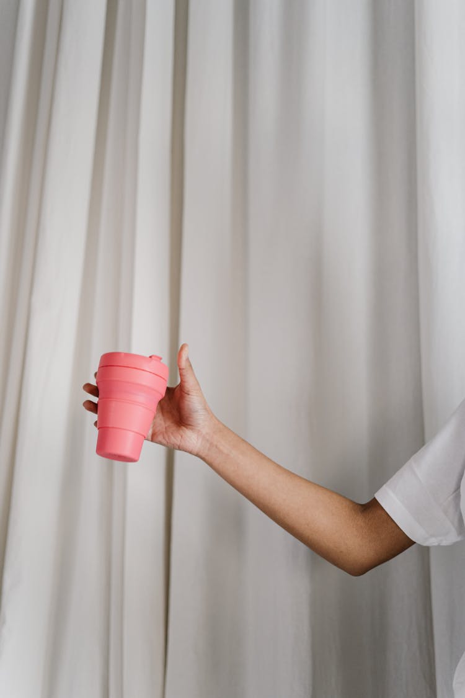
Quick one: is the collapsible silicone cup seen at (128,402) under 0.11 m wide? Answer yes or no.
yes
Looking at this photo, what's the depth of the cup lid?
The depth is 1.102 m.
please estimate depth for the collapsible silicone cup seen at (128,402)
Looks like 1.109 m.
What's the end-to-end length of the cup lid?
Roughly 0.086 m.
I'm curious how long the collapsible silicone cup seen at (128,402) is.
My estimate is 0.136 m.
